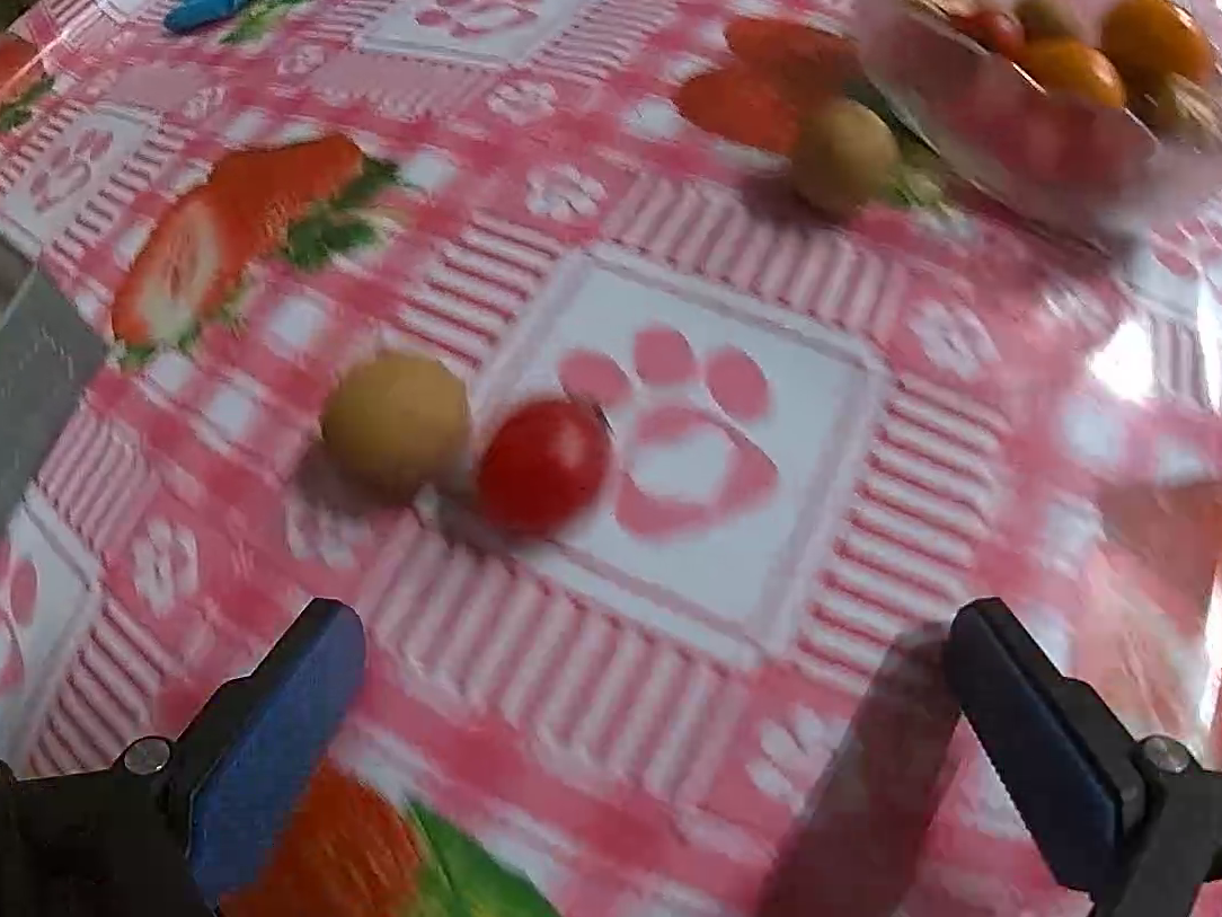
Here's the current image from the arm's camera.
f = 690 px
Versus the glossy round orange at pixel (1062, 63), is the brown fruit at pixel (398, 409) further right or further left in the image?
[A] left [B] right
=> [A] left
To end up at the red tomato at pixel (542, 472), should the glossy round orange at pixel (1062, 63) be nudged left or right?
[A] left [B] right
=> [A] left
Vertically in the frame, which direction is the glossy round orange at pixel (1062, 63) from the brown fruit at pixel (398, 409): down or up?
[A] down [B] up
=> [B] up
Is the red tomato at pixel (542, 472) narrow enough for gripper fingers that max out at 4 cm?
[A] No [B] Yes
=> [B] Yes
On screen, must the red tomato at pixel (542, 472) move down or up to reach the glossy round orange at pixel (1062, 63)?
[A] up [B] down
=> [A] up
